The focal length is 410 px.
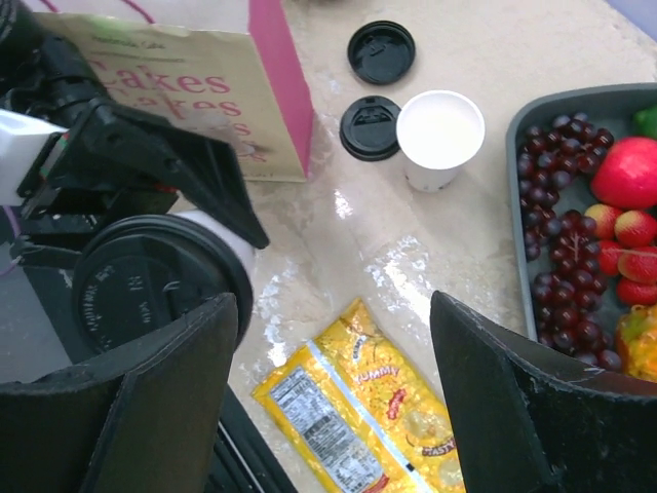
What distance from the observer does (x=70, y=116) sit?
248 millimetres

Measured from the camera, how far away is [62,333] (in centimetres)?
52.5

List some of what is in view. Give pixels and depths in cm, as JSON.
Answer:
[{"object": "spare black lids", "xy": [370, 127], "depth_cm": 52.5}, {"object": "lidless white paper cup", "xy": [439, 134], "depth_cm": 41.3}]

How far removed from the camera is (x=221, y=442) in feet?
1.571

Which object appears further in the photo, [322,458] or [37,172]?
[322,458]

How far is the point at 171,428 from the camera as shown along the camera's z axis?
0.300 ft

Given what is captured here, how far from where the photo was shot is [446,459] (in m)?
0.428

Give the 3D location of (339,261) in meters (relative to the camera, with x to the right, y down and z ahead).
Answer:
(0.003, 0.011, 0.509)

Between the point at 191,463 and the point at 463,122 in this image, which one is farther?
the point at 463,122

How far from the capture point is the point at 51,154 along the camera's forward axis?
0.716 ft

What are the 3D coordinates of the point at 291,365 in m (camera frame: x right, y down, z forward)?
(-0.053, 0.131, 0.471)

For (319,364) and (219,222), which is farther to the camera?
(319,364)

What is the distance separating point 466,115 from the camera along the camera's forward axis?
1.358 ft

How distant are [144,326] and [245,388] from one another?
323 mm

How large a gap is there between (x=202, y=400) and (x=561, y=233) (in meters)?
0.460

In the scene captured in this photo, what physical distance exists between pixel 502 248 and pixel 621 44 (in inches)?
12.62

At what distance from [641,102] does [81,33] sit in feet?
1.846

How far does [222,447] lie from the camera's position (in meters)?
0.477
